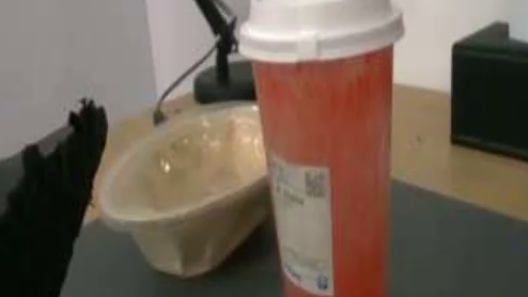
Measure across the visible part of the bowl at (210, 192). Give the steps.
Real size ~ 13.2 cm
Edges: (150, 134), (250, 231)
Apparent size = sqrt((250 - 150)**2 + (231 - 134)**2) = 139 px
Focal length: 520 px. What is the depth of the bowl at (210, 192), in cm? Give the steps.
Distance = focal length * real size / apparent size = 520 * 13.2 / 139 = 49.4 cm
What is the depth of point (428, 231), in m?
0.48
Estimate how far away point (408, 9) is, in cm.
82.8
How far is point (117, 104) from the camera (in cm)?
127.7
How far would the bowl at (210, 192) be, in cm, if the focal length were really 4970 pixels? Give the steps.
Distance = focal length * real size / apparent size = 4970 * 13.2 / 139 = 472.0 cm
